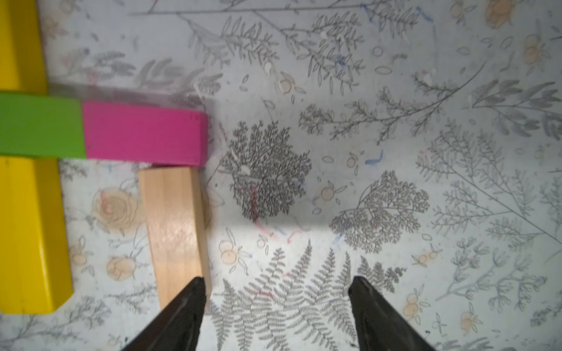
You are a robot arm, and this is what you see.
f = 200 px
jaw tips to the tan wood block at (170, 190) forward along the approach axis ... 3.7cm
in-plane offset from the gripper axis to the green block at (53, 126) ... 11.8cm to the left, 6.4cm up
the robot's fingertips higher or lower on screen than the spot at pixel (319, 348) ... higher
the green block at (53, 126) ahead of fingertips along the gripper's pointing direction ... 3.9cm
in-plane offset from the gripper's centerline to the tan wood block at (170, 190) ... 6.4cm to the left, 2.9cm up
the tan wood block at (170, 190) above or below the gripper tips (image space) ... above
